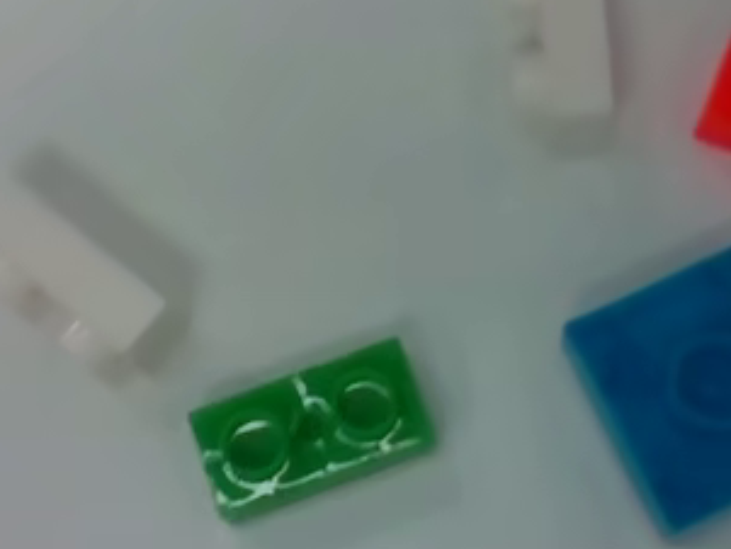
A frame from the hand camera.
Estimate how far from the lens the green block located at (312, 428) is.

200 mm.

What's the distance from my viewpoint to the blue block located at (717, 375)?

199 mm.

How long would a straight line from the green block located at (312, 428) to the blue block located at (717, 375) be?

56 mm.

